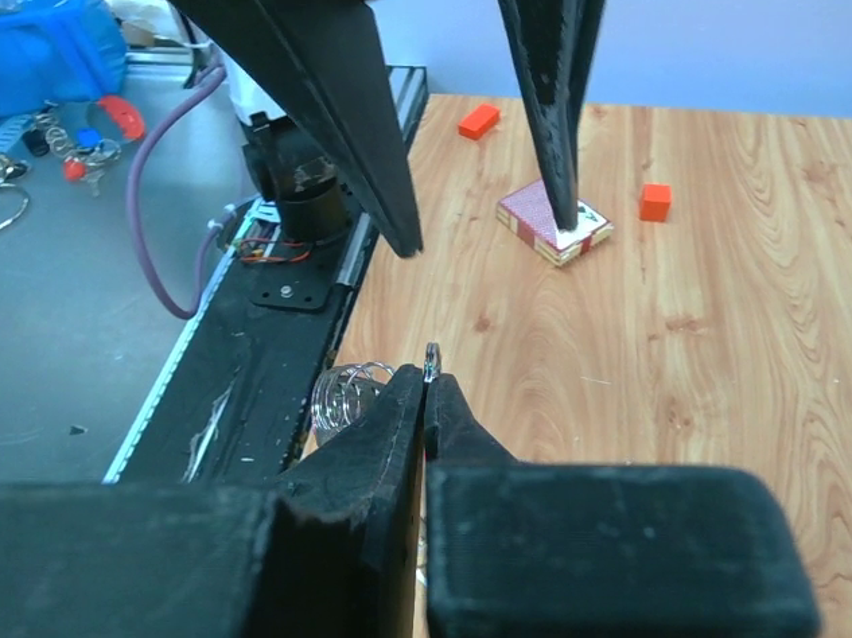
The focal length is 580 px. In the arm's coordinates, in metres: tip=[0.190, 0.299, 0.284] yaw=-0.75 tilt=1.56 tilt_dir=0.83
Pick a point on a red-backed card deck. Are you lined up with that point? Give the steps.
Red-backed card deck: pixel (525, 216)
Where the gripper would land, going straight down: (447, 616)
Gap right in the picture ≈ 0.071 m
Gap up in the picture ≈ 0.338 m
Picture right, in the arm's axes = (cos(yaw), sin(yaw)) = (cos(-0.75), sin(-0.75)) = (0.732, -0.682)
Picture up, in the arm's axes = (-sin(yaw), cos(yaw)) = (0.682, 0.732)
Move = gap right × picture right + gap up × picture up = 0.071 × (0.732, -0.682) + 0.338 × (0.682, 0.732) = (0.282, 0.199) m
Target = tip + move = (0.190, 0.299) + (0.282, 0.199) = (0.472, 0.498) m
Distance to move = √(0.282² + 0.199²) = 0.345 m
Lined up (within 0.02 m)? 0.345 ≥ 0.02, so no
